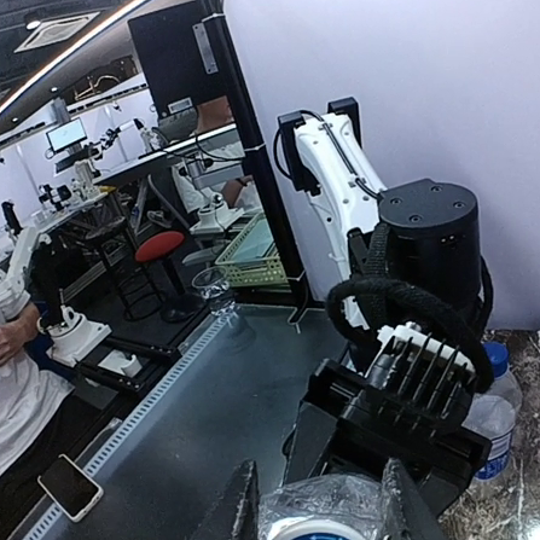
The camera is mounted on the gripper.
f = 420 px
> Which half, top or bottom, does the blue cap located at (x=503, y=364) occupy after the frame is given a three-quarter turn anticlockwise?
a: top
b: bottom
b
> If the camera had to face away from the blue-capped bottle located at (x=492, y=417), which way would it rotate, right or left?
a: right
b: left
b
